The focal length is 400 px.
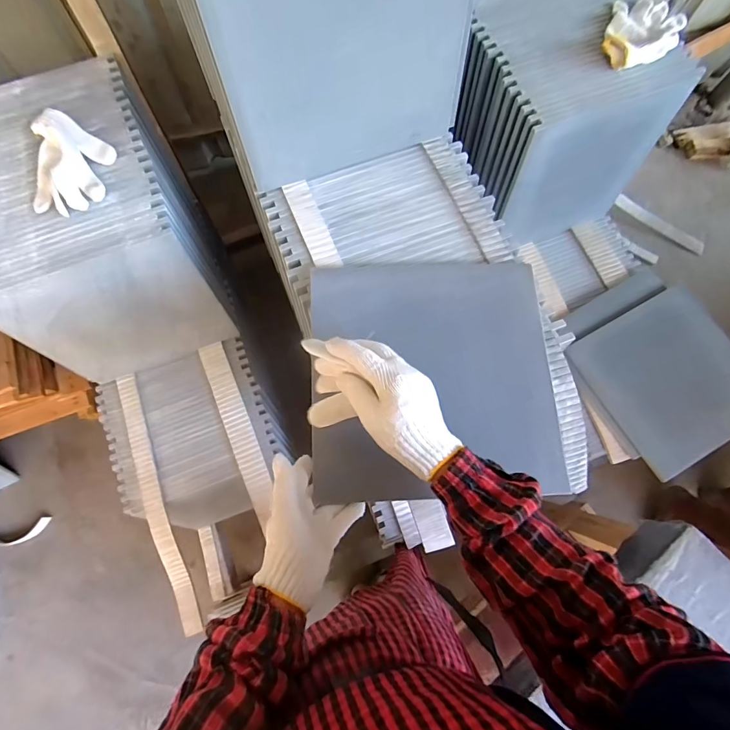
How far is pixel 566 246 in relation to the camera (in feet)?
3.091

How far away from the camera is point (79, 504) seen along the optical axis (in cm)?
114.5

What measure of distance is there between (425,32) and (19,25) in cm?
110.1

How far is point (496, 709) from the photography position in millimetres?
235

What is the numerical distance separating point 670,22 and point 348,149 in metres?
0.626

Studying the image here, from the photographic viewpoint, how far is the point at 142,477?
2.504 feet

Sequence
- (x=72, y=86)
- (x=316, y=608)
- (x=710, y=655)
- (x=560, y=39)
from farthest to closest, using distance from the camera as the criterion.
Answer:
(x=316, y=608) → (x=560, y=39) → (x=72, y=86) → (x=710, y=655)

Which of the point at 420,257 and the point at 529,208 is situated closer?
the point at 420,257

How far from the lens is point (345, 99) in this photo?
21.81 inches

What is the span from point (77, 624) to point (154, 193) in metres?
1.166

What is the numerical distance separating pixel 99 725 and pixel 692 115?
3069mm

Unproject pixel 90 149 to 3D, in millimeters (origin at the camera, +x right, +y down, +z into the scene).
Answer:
(-409, -319, 588)

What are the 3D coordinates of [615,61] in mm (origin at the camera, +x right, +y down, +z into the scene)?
(412, -500, 689)

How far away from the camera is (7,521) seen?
1.141 m

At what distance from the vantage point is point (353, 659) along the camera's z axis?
36.3 cm

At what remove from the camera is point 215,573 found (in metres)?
1.001

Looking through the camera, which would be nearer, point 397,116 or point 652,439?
point 397,116

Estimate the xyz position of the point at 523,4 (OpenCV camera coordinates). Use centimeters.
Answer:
(26.9, -61.6, 70.9)

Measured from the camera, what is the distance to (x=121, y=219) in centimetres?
57.8

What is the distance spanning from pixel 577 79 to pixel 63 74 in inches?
33.53

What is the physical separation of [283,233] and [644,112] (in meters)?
0.671

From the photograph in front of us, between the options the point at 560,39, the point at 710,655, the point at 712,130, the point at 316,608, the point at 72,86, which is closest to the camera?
the point at 710,655

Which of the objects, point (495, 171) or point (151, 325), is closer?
point (151, 325)
